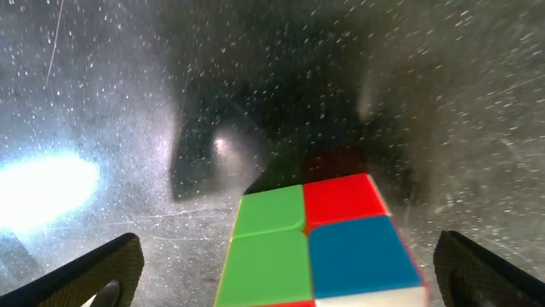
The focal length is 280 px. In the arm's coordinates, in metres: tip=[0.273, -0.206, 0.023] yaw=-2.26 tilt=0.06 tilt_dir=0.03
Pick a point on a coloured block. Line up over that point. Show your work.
Coloured block: pixel (360, 260)
Going straight down, the gripper lands at: (274, 210)
Gap right in the picture ≈ 0.023 m
Gap up in the picture ≈ 0.018 m (as if seen from straight overhead; perspective puts the point's pixel below the landing spot)
Picture right, in the arm's axes = (cos(yaw), sin(yaw)) = (cos(-2.26), sin(-2.26)) = (-0.636, -0.772)
Picture up, in the arm's axes = (-sin(yaw), cos(yaw)) = (0.772, -0.636)
Move = gap right · picture right + gap up · picture up = 0.023 · (-0.636, -0.772) + 0.018 · (0.772, -0.636) = (-0.001, -0.029) m
New position = tip + move = (0.273, -0.206) + (-0.001, -0.029) = (0.272, -0.235) m
Length of the move = √((-0.001)² + (-0.029)²) = 0.029 m
Lined up before moving (within 0.02 m)? 0.029 ≥ 0.02, so no
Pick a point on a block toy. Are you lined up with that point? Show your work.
Block toy: pixel (318, 254)
Going straight down, the gripper lands at: (274, 210)
Gap right in the picture ≈ 0.014 m
Gap up in the picture ≈ 0.015 m (as if seen from straight overhead; perspective puts the point's pixel below the landing spot)
Picture right, in the arm's axes = (cos(yaw), sin(yaw)) = (cos(-2.26), sin(-2.26)) = (-0.636, -0.772)
Picture up, in the arm's axes = (-sin(yaw), cos(yaw)) = (0.772, -0.636)
Move = gap right · picture right + gap up · picture up = 0.014 · (-0.636, -0.772) + 0.015 · (0.772, -0.636) = (0.003, -0.020) m
New position = tip + move = (0.273, -0.206) + (0.003, -0.020) = (0.276, -0.226) m
Length of the move = √(0.003² + (-0.020)²) = 0.02022 m
Lined up (within 0.02 m)? 0.02022 ≥ 0.02, so no
